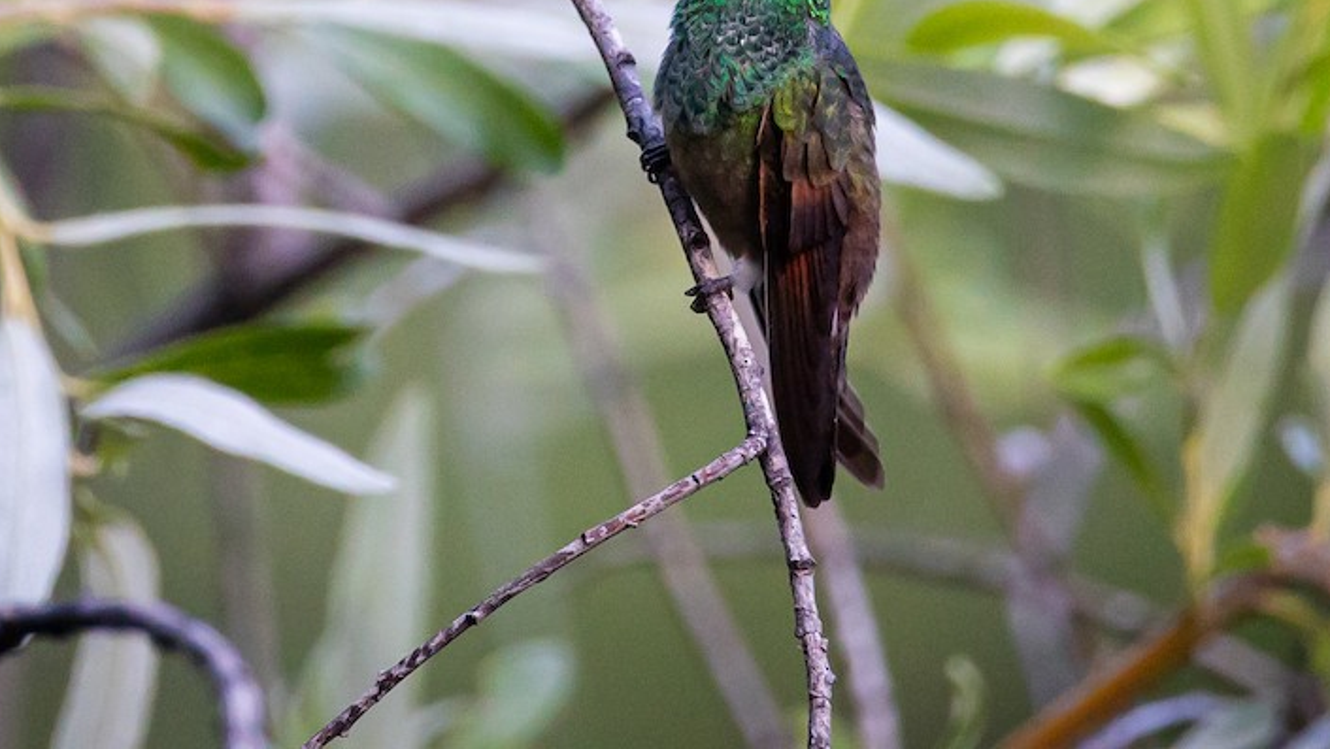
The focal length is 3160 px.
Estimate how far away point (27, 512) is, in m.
0.415
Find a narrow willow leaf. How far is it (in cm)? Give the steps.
Pixel: (287, 223)
Opposite edges: (51, 223), (536, 259)
Size in pixels = sqrt((536 - 51)^2 + (259 - 223)^2) = 486 px
Actual size ≈ 6.9 cm
Depth = focal length * actual size / size in pixels = 3160 * 6.9 / 486 = 44.9 cm
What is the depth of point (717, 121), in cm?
38.4
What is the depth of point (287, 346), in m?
0.446
